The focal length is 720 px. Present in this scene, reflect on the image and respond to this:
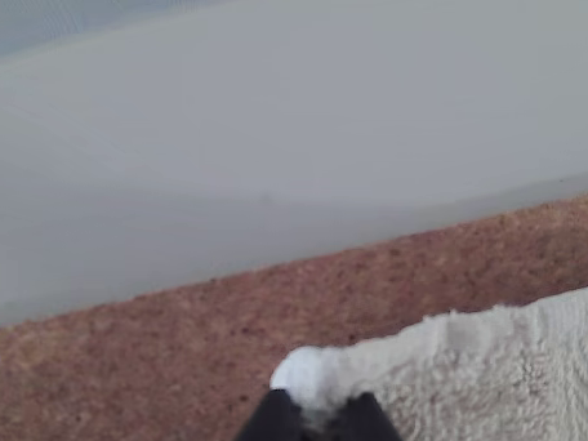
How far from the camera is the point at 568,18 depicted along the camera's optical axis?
0.124m

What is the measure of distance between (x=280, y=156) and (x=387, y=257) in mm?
24

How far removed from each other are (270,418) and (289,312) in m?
0.022

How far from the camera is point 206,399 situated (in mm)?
109

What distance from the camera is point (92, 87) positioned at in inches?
4.59

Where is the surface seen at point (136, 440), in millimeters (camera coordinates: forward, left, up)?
(107, 26, -35)

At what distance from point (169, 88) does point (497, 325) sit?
6.8 cm

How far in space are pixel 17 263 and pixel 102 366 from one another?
0.91 inches

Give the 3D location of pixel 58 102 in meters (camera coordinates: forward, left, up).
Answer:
(0.116, 0.041, 0.021)

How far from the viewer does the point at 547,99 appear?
12.1 cm

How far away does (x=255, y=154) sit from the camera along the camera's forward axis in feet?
0.382

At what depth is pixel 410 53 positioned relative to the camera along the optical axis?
0.120 metres

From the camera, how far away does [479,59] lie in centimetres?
12.1

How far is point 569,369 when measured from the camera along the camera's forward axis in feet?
0.375

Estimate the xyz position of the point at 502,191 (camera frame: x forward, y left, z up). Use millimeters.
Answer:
(118, -36, 5)

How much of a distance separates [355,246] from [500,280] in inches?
0.99

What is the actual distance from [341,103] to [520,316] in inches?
1.85

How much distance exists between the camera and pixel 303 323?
0.111 meters
